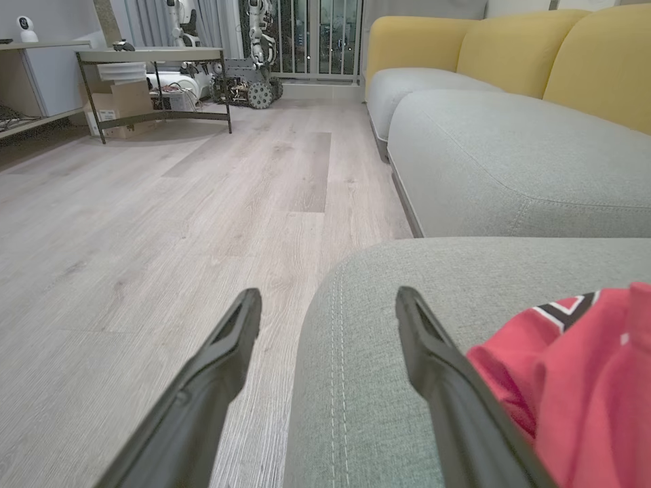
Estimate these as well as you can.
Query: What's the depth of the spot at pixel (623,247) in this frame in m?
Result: Roughly 0.33 m.
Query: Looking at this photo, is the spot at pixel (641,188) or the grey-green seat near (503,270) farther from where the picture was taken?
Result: The spot at pixel (641,188), I'd say.
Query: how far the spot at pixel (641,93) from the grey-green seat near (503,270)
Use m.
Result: That's roughly 1.05 m.
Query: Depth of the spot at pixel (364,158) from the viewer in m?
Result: Roughly 1.71 m.
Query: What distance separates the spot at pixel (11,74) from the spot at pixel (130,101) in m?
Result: I'd say 0.54 m.
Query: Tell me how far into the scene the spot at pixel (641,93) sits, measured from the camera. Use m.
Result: It's 0.91 m away.
